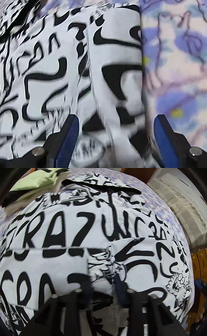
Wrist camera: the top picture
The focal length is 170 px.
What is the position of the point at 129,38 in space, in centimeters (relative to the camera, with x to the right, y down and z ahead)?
(3.4, -5.9, 21.5)

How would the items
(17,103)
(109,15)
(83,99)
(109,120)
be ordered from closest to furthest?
(109,120)
(83,99)
(109,15)
(17,103)

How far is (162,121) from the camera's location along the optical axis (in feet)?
0.343

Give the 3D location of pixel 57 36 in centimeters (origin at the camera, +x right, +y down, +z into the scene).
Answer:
(-8.9, -8.9, 30.6)

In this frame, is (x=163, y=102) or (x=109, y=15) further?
(x=109, y=15)

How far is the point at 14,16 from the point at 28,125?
37.8 centimetres

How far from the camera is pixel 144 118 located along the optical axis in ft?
0.574

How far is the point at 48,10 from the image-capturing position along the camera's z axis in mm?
389

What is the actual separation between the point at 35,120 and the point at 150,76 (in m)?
0.188

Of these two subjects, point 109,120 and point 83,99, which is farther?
point 83,99

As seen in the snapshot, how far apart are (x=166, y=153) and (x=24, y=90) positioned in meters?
0.278

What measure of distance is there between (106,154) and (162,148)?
0.075 metres

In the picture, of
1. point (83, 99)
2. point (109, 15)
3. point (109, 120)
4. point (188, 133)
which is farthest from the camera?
point (109, 15)

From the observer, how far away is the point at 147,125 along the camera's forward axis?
0.577 feet

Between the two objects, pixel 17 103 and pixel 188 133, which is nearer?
pixel 188 133

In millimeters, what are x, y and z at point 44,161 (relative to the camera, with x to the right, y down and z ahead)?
(-30, 39, 76)

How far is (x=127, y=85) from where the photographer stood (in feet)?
0.618

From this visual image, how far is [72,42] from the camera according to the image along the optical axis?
27.3cm

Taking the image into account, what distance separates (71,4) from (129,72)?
0.242 m

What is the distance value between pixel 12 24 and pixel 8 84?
0.192 meters

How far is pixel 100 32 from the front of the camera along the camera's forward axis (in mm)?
244

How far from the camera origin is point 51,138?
92 millimetres

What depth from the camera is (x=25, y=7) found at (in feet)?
1.312
